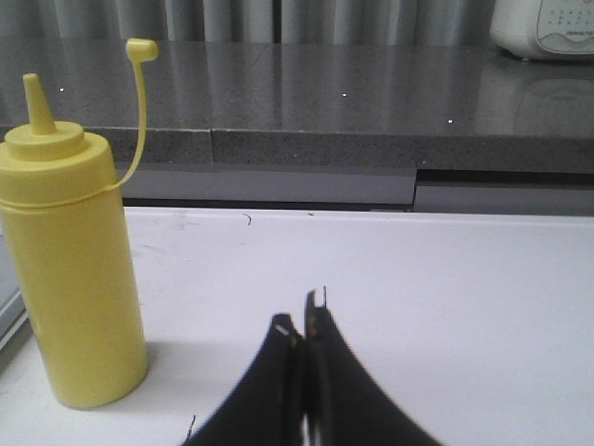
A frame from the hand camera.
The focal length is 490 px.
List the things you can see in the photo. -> A yellow squeeze bottle with an attached cap, a white tabletop, a dark stone counter, part of a white appliance and a black gripper are in view.
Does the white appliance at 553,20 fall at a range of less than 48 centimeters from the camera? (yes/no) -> no
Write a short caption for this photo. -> Yellow squeeze bottle on a white table
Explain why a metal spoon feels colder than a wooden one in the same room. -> Metal conducts heat away from your hand faster than wood does.
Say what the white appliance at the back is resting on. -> The dark stone counter
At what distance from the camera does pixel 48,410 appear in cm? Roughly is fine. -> about 31 centimeters
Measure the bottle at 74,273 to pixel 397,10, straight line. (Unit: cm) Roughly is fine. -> about 93 centimeters
